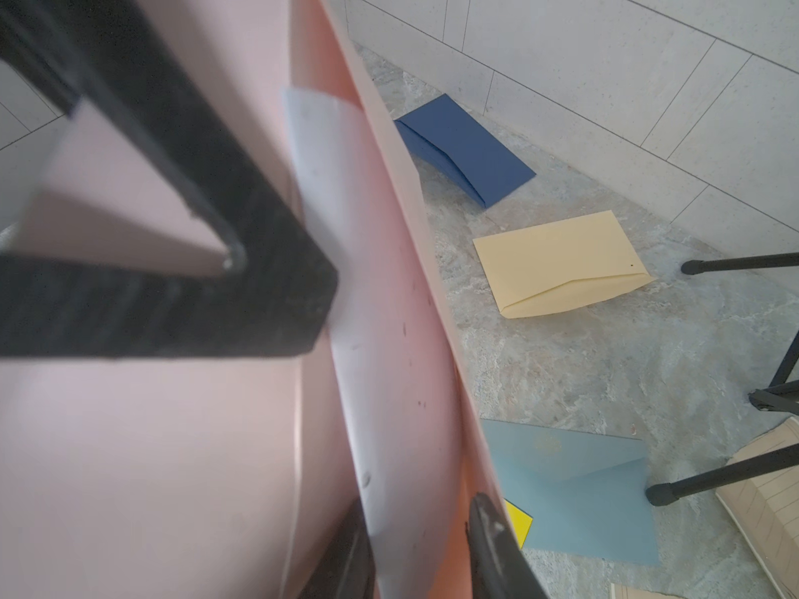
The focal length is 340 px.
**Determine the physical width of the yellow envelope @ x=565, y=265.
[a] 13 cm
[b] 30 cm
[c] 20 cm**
a

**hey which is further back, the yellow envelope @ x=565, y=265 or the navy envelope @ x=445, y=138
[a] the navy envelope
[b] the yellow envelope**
a

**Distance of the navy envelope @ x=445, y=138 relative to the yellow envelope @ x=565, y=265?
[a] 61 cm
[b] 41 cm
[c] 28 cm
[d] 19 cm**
c

